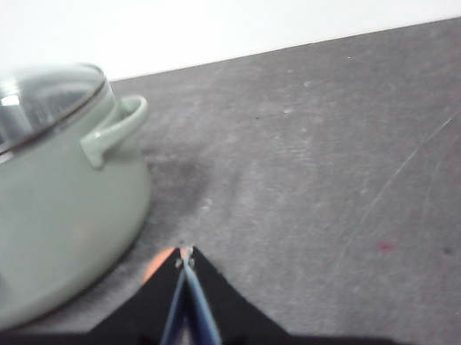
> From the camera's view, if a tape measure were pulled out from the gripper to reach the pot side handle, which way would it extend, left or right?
Left
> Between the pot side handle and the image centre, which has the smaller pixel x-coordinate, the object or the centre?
The object
